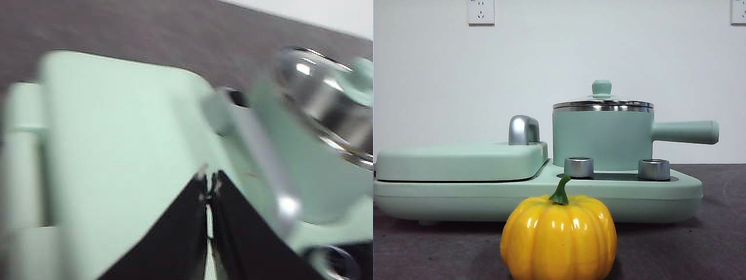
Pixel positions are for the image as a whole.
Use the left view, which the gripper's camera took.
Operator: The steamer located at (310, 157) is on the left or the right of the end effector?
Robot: right
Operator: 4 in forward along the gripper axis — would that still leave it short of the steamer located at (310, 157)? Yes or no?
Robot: yes
